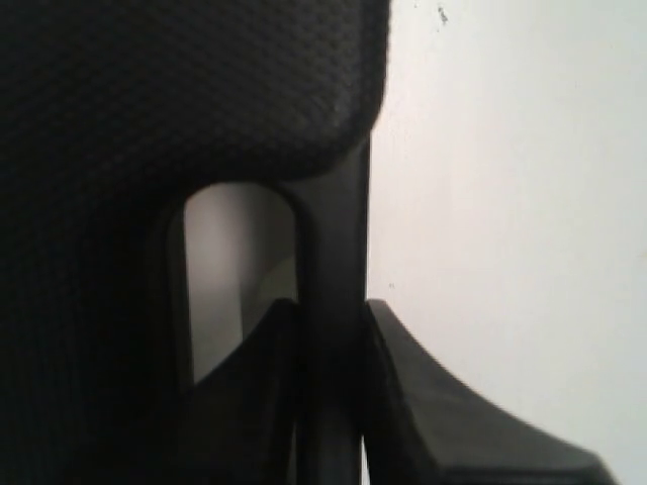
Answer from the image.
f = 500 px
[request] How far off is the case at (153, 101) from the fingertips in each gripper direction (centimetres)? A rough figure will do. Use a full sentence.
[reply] In the end effector's own frame, reaching the case at (153, 101) takes a move of 3 cm to the left, 6 cm up and 2 cm back.
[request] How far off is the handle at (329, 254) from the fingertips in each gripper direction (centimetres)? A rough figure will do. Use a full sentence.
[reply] In the end effector's own frame, reaching the handle at (329, 254) takes a move of 0 cm to the left, 3 cm up and 1 cm back.
